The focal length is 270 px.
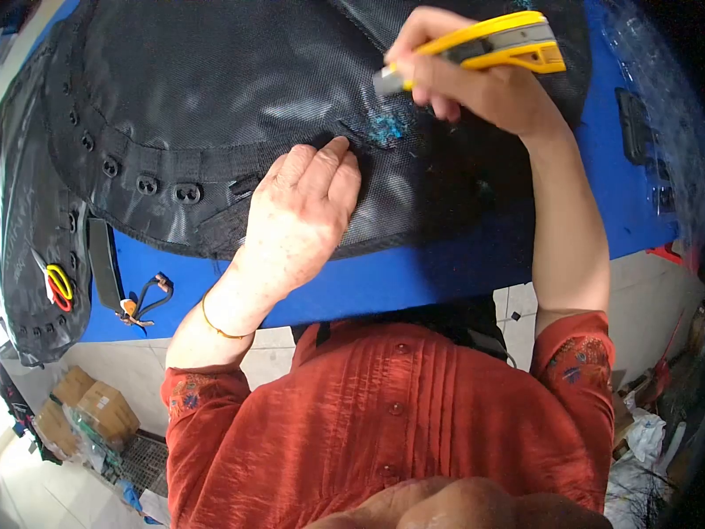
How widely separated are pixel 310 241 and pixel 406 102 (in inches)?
6.22

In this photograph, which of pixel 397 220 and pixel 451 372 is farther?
pixel 397 220

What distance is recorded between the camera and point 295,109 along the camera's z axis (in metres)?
0.22

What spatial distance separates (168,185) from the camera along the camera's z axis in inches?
9.85

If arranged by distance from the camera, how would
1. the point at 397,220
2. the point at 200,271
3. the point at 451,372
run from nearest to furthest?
1. the point at 451,372
2. the point at 397,220
3. the point at 200,271

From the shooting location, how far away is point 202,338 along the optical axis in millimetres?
252

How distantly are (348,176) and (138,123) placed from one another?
289 mm

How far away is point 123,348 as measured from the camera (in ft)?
5.12

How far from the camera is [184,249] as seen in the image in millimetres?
279

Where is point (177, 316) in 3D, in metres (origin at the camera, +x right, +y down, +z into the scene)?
(-0.251, 0.074, 0.325)

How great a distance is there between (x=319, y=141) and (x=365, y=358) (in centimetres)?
20.9

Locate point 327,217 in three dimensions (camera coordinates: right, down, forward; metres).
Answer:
(-0.017, -0.033, 0.184)

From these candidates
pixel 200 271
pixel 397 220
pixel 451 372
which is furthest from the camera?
pixel 200 271

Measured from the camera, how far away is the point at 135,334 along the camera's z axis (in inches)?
13.46

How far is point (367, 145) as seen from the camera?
235 millimetres

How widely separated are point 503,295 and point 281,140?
1111mm

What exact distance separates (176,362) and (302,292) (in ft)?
0.63

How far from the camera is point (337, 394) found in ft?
0.71

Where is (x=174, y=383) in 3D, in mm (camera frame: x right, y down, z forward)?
(-216, 146, 254)

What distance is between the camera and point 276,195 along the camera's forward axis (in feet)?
0.60

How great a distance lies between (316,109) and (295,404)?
27.4 cm
